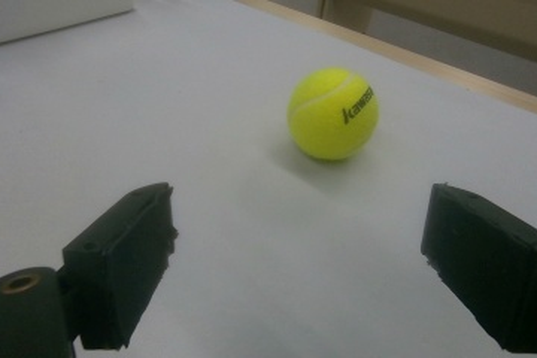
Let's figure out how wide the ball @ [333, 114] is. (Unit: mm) 63 millimetres
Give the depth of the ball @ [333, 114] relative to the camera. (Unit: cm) 21.6 centimetres
